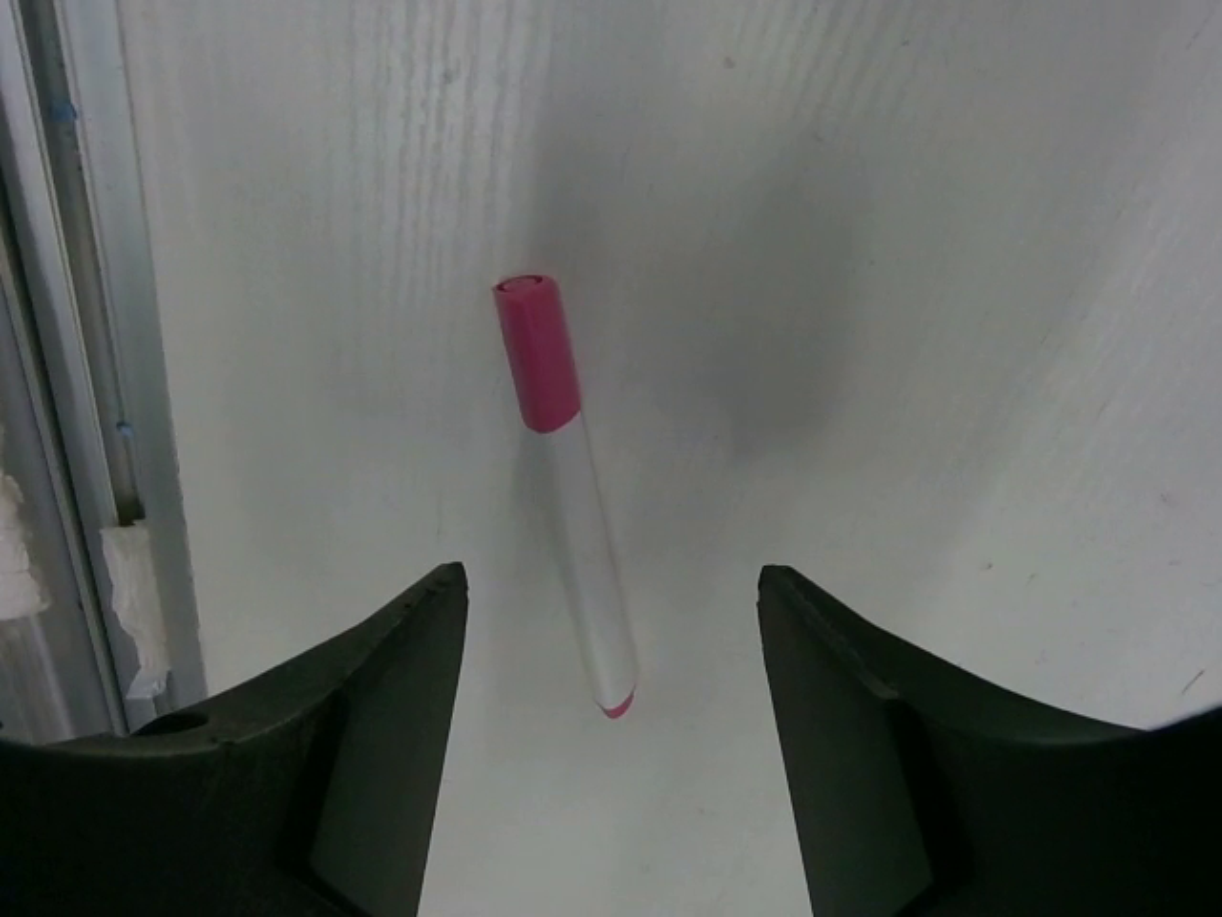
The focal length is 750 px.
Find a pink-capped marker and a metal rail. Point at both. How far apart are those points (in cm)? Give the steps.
Pink-capped marker: pixel (573, 516), depth ≈ 18.0 cm
Metal rail: pixel (77, 383), depth ≈ 16.8 cm
Difference in the image plane ≈ 11.6 cm
Depth difference = 18.0 - 16.8 = 1.2 cm
Straight-line distance = √(difference in the image plane² + depth difference²) = √(11.6² + 1.2²) = 11.7 cm
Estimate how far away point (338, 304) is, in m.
0.155
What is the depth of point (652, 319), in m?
0.153
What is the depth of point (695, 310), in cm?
15.2
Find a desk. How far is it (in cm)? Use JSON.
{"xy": [917, 287], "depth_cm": 14.7}
